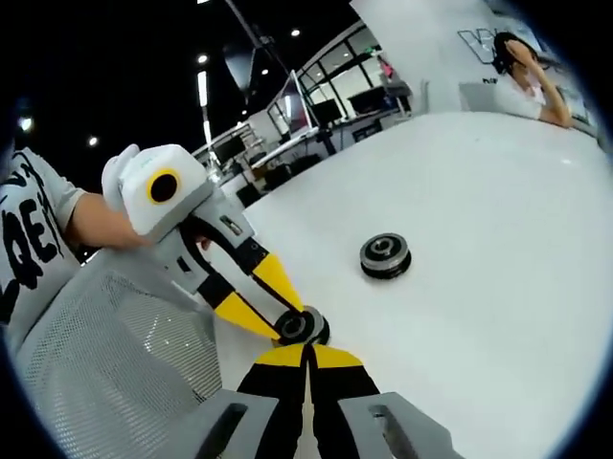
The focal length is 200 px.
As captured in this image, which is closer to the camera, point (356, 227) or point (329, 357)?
point (329, 357)

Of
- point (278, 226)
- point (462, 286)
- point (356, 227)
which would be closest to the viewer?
point (462, 286)

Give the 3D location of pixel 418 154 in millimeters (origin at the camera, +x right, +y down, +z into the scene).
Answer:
(224, -181, 343)

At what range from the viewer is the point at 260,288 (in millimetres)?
227

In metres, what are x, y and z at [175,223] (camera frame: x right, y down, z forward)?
(-0.110, -0.016, 0.142)

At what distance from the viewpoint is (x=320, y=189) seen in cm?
40.0

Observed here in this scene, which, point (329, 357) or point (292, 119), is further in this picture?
point (292, 119)

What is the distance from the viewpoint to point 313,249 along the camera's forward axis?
0.786ft

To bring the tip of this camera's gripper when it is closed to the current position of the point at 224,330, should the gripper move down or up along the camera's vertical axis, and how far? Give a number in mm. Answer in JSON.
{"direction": "down", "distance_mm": 33}

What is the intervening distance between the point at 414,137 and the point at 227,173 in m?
3.296

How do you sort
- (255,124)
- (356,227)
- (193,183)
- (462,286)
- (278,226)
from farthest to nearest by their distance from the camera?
1. (255,124)
2. (278,226)
3. (356,227)
4. (193,183)
5. (462,286)

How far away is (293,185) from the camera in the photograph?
53.1 centimetres

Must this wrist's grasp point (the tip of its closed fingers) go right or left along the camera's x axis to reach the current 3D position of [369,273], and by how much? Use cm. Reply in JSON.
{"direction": "right", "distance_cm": 4.5}

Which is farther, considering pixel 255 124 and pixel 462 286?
pixel 255 124

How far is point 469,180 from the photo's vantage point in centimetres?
20.1

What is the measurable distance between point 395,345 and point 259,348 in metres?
0.111

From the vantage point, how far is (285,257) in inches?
9.93

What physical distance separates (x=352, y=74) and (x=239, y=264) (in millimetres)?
3542

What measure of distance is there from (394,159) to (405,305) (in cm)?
34.7

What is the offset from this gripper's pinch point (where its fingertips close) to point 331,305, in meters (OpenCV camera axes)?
(0.015, -0.010, 0.036)

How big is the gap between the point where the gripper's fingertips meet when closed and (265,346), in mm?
56

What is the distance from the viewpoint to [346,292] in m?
0.165

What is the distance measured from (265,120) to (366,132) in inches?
128.80

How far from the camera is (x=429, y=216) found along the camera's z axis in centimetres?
18.9

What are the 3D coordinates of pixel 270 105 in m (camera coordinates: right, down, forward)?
(-0.901, -3.243, 3.936)

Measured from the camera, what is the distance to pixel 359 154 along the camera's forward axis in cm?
51.4

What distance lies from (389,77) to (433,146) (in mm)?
2064
